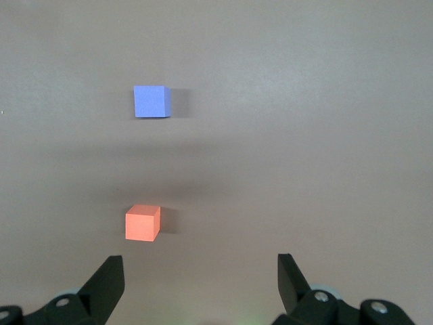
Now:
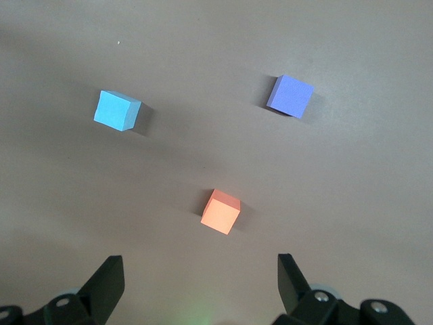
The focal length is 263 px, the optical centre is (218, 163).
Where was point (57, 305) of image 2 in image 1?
on the gripper
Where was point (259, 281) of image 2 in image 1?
[213, 274]
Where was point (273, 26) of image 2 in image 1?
[119, 48]
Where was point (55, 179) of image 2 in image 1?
[0, 247]
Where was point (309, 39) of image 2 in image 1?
[153, 47]
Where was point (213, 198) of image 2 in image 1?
[127, 213]
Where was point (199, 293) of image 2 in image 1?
[166, 305]
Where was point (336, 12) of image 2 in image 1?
[164, 16]
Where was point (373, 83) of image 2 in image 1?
[224, 61]
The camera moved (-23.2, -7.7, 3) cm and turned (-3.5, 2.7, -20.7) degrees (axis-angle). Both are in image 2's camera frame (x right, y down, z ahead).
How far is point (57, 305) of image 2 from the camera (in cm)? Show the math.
Match in image 1: it moves with the camera, so can't triangulate
Estimated depth ≈ 10.1 cm
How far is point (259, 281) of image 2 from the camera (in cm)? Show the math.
Match in image 1: (213, 274)
Lens distortion: small
With the camera's turn undone = (213, 274) rotated by (3.5, -2.7, 20.7) degrees = (166, 246)
Shift in x = 166 − 259 = -93 px
Pixels from centre = 166 − 218 = -52 px
Depth = (focal length × move right − pixels from centre × move ahead) ÷ shift = (263 × (-23.2) − (-52) × 3) ÷ (-93) = (-6101.6 − (-156)) ÷ (-93) = -5945.6 ÷ (-93) = 63.9 cm
